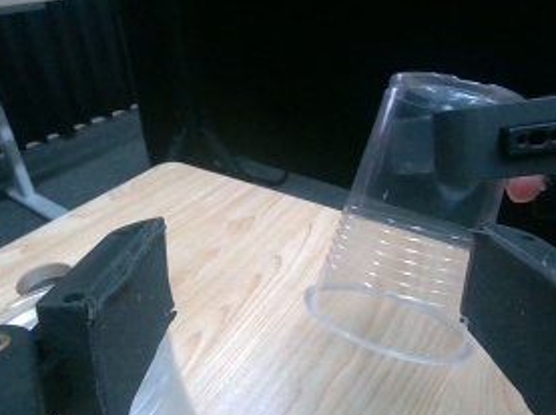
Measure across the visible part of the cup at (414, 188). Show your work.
Physical size ≈ 9.8 cm
Edge pixels: (382, 351), (438, 74)
Size in pixels = √((438 − 382)² + (351 − 74)²) = 283 px
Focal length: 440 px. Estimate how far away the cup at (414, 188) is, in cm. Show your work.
Distance from the camera = focal length × physical size / size in pixels = 440 × 9.8 / 283 = 15.2 cm
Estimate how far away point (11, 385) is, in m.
0.055
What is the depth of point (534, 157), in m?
0.134
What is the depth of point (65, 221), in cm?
48.8
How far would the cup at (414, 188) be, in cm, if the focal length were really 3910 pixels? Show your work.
Distance from the camera = focal length × physical size / size in pixels = 3910 × 9.8 / 283 = 135.4 cm
